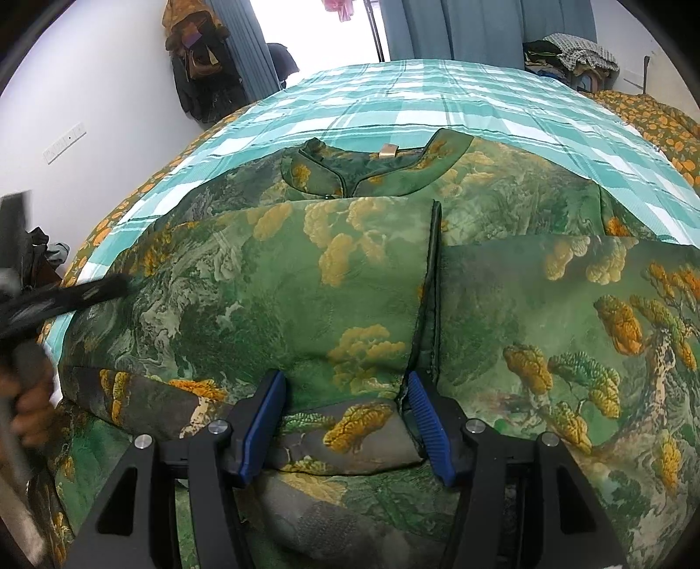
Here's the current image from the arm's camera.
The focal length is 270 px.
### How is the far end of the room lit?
Bright light from a window

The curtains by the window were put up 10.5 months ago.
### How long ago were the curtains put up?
10.5 months ago

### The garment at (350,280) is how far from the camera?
Approximately 11.4 centimetres

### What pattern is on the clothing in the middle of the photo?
It has a green landscape-like print with yellow and orange tree or flower shapes.

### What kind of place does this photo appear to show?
It appears to be a bedroom, with clothing laid out on a bed.

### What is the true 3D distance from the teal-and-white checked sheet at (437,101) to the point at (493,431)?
Approximately 53.6 centimetres

